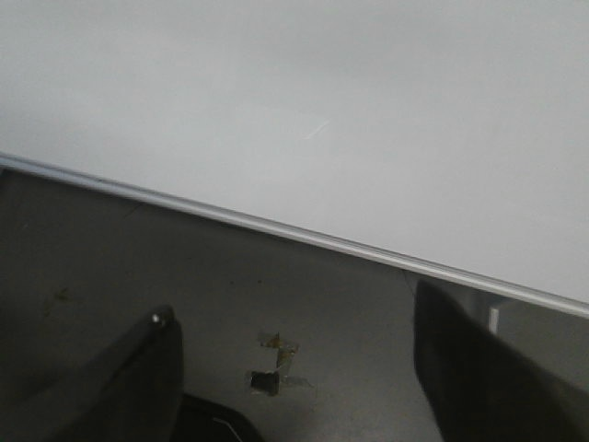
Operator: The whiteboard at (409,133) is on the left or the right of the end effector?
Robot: Going by the photo, right.
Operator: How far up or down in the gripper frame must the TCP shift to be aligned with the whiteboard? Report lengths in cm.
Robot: It's 0.2 centimetres up.
